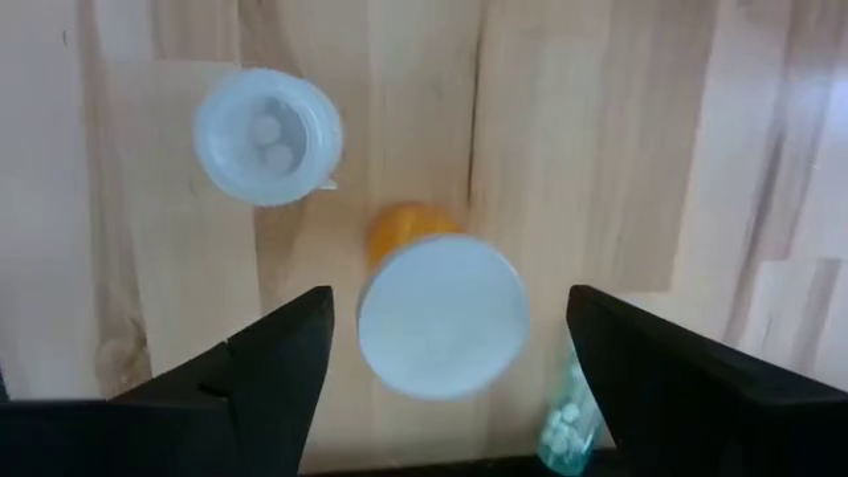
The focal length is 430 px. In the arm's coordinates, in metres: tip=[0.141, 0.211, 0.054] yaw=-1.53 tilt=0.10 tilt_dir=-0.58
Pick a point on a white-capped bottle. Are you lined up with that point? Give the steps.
White-capped bottle: pixel (266, 135)
Spot straight below the gripper: (449, 269)
Gap right in the image: about -0.053 m
Gap up in the image: about 0.040 m
Image right, in the arm's axes = (cos(yaw), sin(yaw)) = (cos(-1.53), sin(-1.53)) = (0.041, -0.999)
Image up, in the arm's axes = (-sin(yaw), cos(yaw)) = (0.999, 0.041)
Move = gap right * image right + gap up * image up = -0.053 * (0.041, -0.999) + 0.040 * (0.999, 0.041) = (0.038, 0.055) m
Goal = tip + move = (0.141, 0.211) + (0.038, 0.055) = (0.179, 0.266) m
Distance to move = sqrt(0.038^2 + 0.055^2) = 0.067 m
Lined up (within 0.02 m)? 0.067 >= 0.02, so no
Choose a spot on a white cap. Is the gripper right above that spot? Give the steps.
White cap: pixel (444, 318)
Spot straight below the gripper: (449, 269)
Gap right in the image: about -0.002 m
Gap up in the image: about -0.016 m
Image right, in the arm's axes = (cos(yaw), sin(yaw)) = (cos(-1.53), sin(-1.53)) = (0.041, -0.999)
Image up, in the arm's axes = (-sin(yaw), cos(yaw)) = (0.999, 0.041)
Move = gap right * image right + gap up * image up = -0.002 * (0.041, -0.999) + (-0.016) * (0.999, 0.041) = (-0.016, 0.001) m
Goal = tip + move = (0.141, 0.211) + (-0.016, 0.001) = (0.125, 0.212) m
Distance to move = sqrt((-0.016)^2 + 0.001^2) = 0.016 m
Lined up (within 0.02 m)? 0.016 < 0.02, so yes
